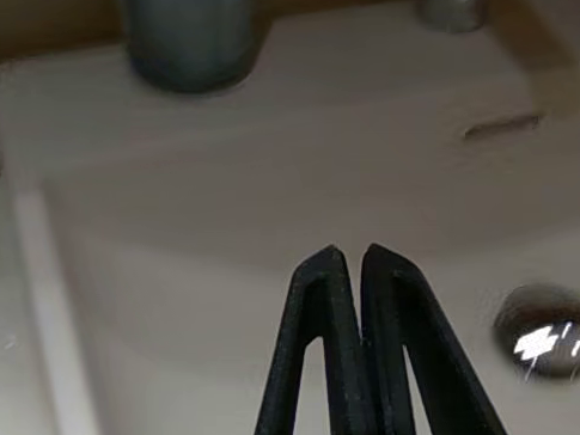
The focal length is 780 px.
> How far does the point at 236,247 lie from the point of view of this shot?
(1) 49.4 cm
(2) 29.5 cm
1
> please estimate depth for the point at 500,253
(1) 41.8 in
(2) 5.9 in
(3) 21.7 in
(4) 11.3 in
3
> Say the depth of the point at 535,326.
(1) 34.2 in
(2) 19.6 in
2
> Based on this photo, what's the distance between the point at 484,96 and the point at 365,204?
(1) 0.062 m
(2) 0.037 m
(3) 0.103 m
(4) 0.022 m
3
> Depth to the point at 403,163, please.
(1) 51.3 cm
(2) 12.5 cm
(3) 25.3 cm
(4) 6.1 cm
1
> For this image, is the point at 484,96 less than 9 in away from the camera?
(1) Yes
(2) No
2
